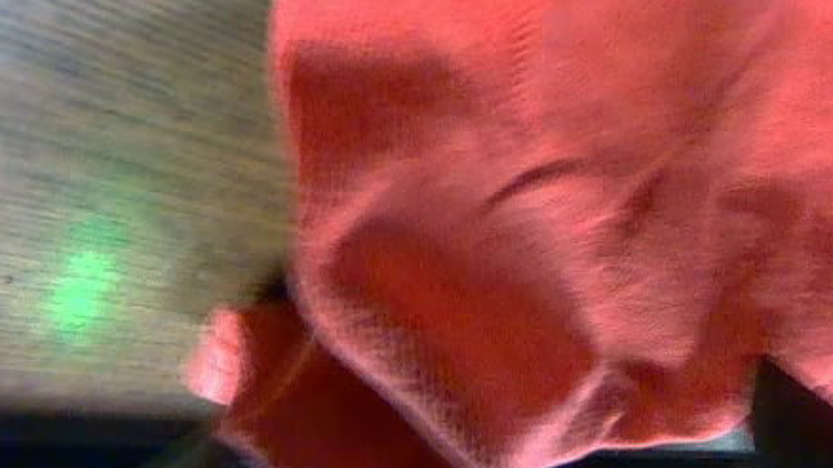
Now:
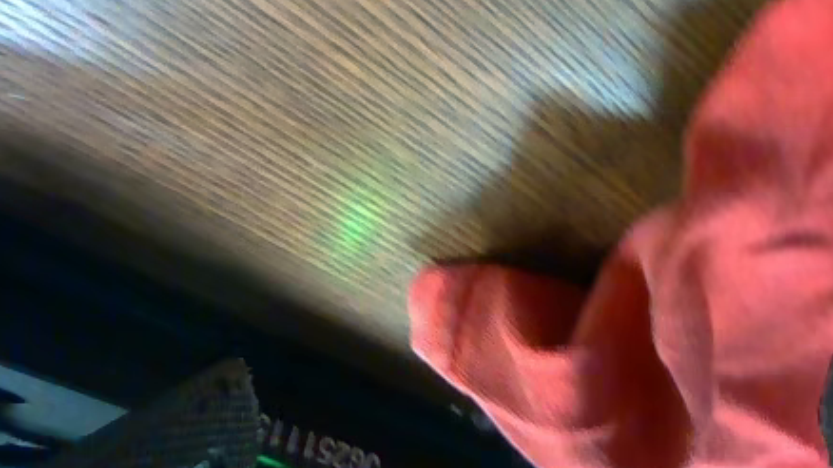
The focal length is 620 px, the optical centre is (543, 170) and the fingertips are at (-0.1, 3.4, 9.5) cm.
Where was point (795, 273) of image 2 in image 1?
[556, 212]
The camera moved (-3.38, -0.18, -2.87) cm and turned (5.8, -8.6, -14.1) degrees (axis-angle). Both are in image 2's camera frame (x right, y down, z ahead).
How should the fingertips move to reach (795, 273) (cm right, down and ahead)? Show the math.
In image 1: (556, 212)
Lens distortion: small
Without the rotation = (556, 212) rotated by (-5.8, 8.6, 14.1) degrees = (631, 290)
Shift in x = 631 - 795 = -164 px
Pixels from centre = 631 - 543 = 88 px
Depth = (focal length * move right - pixels from centre * move ahead) / shift = (620 * (-3.38) - 88 * (-2.87)) / (-164) = (-2095.6 - (-252.56)) / (-164) = -1843.04 / (-164) = 11.2 cm
Right of the camera = (x - centre x) * depth / focal length = (795 - 543) * 11.2 / 620 = 4.6 cm
Down from the camera = (y - centre y) * depth / focal length = (273 - 170) * 11.2 / 620 = 1.9 cm
From the fingertips = (right, down, depth) - fingertips = (4.6, 1.9, 11.2) - (-0.1, 3.4, 9.5) = (4.7, -1.5, 1.7) cm
Between the fingers? no
